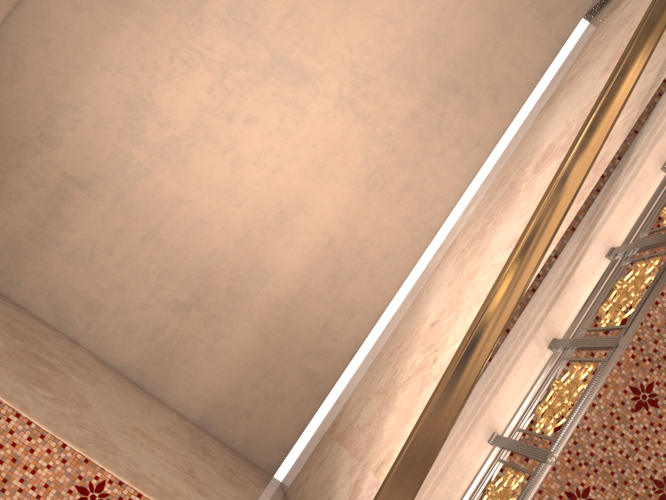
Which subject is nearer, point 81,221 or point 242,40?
point 81,221

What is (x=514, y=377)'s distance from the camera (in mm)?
2754

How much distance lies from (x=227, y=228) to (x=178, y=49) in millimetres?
1553

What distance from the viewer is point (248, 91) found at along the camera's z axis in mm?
6142

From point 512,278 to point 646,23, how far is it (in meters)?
1.51

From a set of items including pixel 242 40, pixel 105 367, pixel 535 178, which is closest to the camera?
pixel 535 178

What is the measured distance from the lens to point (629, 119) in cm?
337

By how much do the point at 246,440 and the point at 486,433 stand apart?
3.39 m

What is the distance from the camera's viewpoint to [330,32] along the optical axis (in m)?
6.31

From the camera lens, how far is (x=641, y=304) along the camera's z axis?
2347mm

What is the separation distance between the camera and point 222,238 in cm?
593

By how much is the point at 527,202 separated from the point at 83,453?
276 centimetres

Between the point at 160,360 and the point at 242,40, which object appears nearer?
the point at 160,360

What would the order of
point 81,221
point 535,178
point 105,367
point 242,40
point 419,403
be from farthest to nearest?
point 242,40
point 81,221
point 105,367
point 535,178
point 419,403

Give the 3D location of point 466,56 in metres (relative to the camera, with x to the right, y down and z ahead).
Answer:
(1.17, -1.69, 6.43)

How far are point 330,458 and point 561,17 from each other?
177 inches

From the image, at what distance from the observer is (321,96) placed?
6218 mm

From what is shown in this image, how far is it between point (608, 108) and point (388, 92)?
3.34 metres

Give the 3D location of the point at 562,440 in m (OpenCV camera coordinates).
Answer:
(0.72, 0.60, 2.20)

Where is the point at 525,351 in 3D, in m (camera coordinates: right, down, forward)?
(0.76, 0.40, 2.78)

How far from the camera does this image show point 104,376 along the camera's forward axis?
4.99m

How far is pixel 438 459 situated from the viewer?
280 cm

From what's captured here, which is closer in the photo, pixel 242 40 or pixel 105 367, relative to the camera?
pixel 105 367
